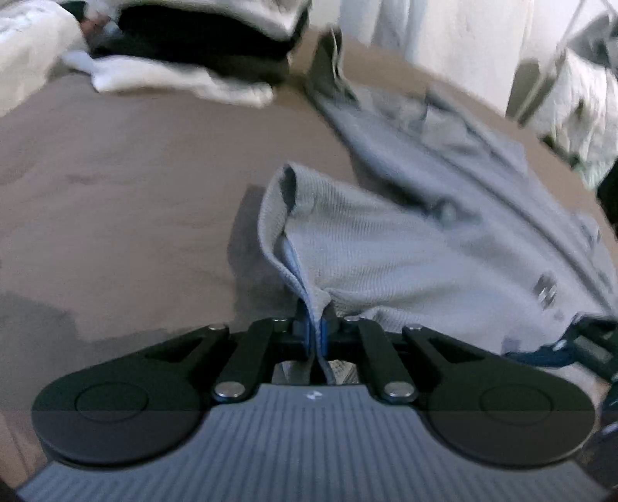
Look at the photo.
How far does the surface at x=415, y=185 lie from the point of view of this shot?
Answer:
24.1 centimetres
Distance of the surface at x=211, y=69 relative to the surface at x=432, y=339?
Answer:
33.2 centimetres
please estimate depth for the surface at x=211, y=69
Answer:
26.2 centimetres
